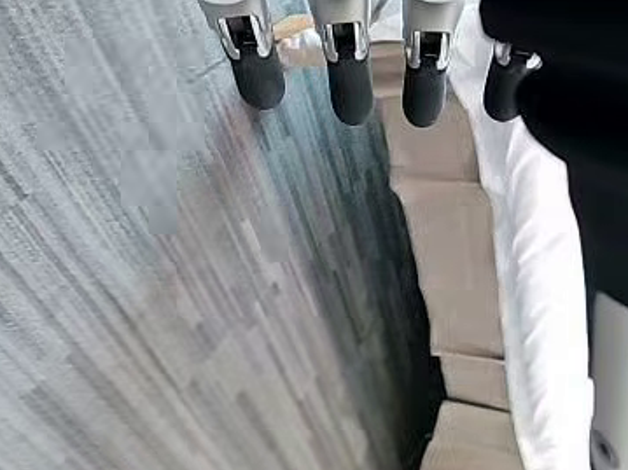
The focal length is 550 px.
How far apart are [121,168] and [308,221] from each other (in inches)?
17.17

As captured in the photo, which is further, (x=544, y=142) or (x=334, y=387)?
(x=334, y=387)

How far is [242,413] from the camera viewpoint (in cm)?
108.1

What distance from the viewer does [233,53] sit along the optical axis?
156mm

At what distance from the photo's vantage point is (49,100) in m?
0.693

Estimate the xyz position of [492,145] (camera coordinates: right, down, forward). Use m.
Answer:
(0.261, -0.131, 0.767)

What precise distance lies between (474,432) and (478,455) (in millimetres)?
81

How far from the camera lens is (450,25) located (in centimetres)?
14.4

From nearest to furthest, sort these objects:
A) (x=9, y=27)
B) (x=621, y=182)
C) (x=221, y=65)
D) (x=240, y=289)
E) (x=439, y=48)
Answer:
(x=621, y=182)
(x=439, y=48)
(x=9, y=27)
(x=221, y=65)
(x=240, y=289)

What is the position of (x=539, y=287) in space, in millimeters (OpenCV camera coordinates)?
(371, 88, 856)

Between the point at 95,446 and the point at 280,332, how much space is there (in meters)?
0.383

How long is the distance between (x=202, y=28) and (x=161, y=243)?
0.325 m

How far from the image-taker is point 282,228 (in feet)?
3.530

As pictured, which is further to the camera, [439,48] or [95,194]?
[95,194]

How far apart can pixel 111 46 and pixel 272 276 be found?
49.8 centimetres

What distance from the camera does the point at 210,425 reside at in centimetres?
101.6

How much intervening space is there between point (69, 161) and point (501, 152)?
1.856ft

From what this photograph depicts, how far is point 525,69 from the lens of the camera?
0.433 feet

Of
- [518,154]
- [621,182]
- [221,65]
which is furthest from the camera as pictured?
[221,65]

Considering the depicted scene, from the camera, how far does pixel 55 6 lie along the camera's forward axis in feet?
2.211

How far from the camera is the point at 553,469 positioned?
3.612ft

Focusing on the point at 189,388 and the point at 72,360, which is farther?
the point at 189,388

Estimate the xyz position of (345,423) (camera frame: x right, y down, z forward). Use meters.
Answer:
(0.084, 0.479, 1.417)
